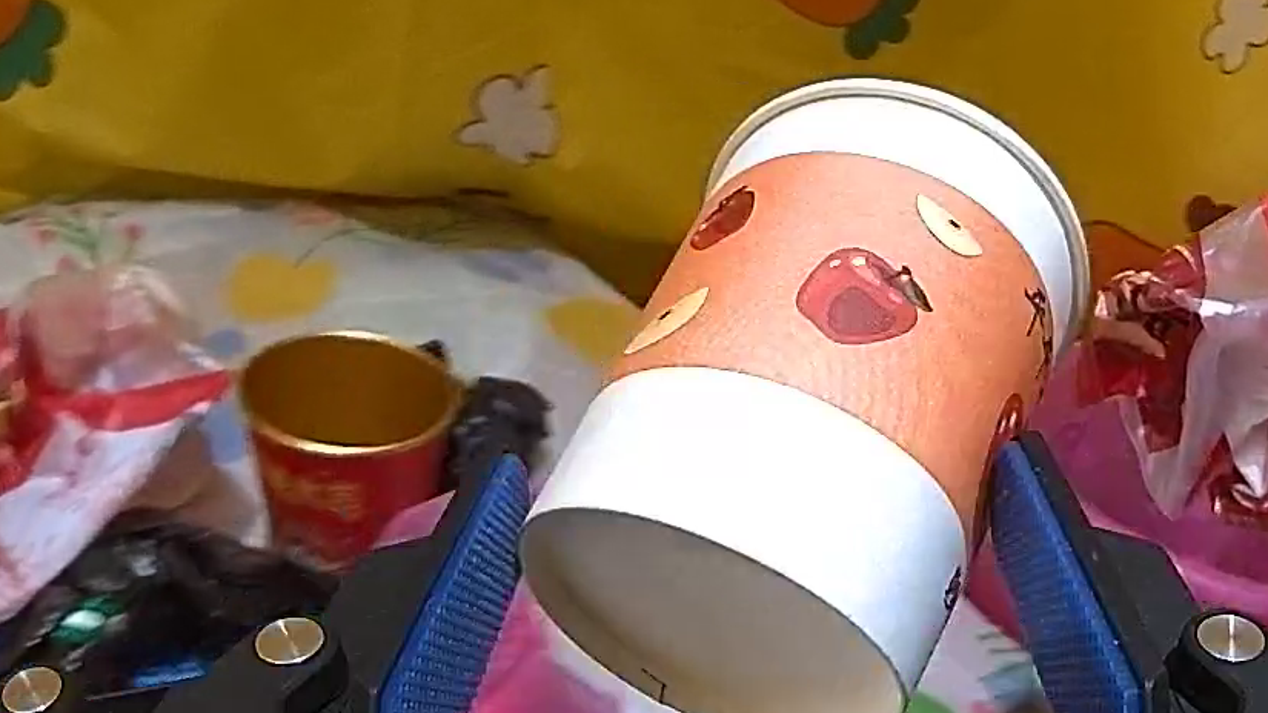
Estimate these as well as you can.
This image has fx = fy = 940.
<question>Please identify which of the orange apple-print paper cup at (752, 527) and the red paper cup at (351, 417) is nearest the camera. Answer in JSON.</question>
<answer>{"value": "orange apple-print paper cup"}</answer>
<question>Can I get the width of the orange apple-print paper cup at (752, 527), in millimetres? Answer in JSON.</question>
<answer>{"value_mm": 47}</answer>
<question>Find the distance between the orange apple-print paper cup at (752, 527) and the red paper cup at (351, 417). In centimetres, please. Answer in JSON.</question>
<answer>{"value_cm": 26.3}</answer>
